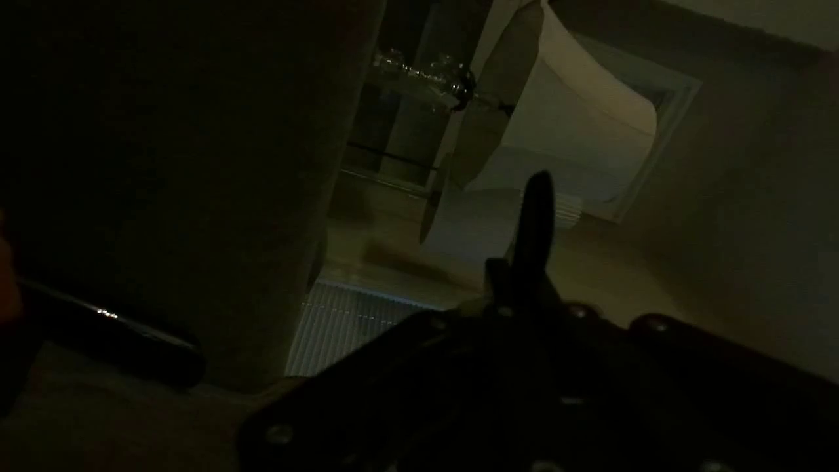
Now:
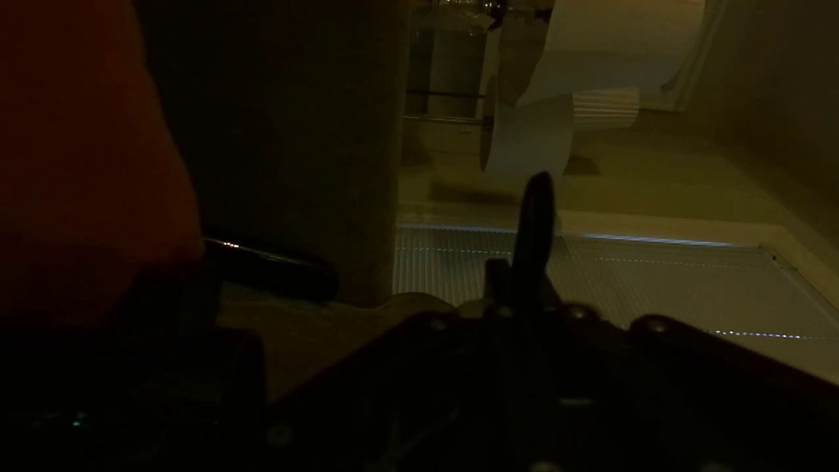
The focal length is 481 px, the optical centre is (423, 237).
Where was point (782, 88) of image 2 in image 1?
[707, 222]
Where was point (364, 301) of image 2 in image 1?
[241, 386]
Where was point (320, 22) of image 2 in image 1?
[245, 68]
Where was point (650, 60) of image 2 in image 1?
[598, 175]
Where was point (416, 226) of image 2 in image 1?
[341, 286]
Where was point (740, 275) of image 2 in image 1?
hidden
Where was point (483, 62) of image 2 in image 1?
[443, 137]
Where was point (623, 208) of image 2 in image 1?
hidden
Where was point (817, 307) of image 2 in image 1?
hidden
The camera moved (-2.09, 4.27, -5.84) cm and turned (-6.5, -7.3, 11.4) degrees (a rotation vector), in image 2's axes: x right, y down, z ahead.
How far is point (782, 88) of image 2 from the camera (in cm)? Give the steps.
Match in image 1: (707, 222)
Lens distortion: small
Corrected for the turn = (707, 222) rotated by (6.5, 7.3, -11.4) degrees = (787, 95)
Shift in y = 95 - 88 = 7 px, too small to triangulate
Depth ≈ 215.4 cm
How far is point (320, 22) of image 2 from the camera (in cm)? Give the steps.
Match in image 1: (245, 68)
Lens distortion: small
Corrected for the turn = (245, 68) rotated by (6.5, 7.3, -11.4) degrees = (271, 46)
Shift in x = 271 - 320 = -49 px
Pixels from centre = 271 - 423 = -152 px
Depth = (focal length * move right - pixels from centre * move ahead) / shift = (481 * (-2.09) - (-152) * (-5.84)) / (-49) = (-1005.29 - 887.68) / (-49) = -1892.97 / (-49) = 38.6 cm
